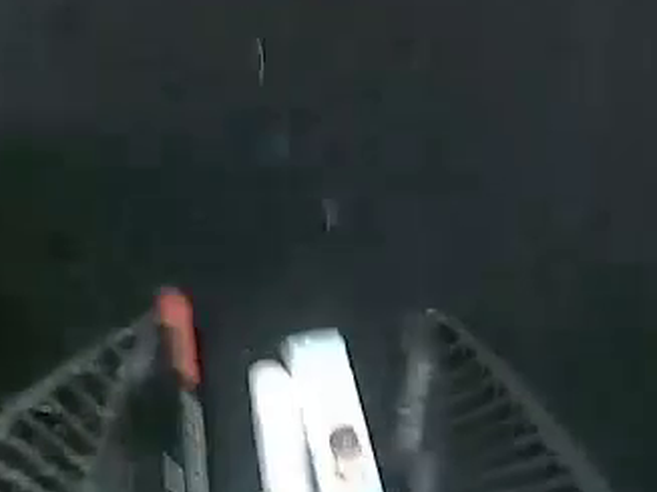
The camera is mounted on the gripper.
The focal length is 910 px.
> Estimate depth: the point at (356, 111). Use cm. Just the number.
33.0
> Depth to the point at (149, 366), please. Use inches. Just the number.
4.8
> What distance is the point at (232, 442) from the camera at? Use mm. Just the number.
282
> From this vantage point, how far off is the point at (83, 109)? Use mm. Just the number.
310
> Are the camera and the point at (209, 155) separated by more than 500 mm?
no
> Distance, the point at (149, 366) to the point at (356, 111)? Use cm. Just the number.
22.2
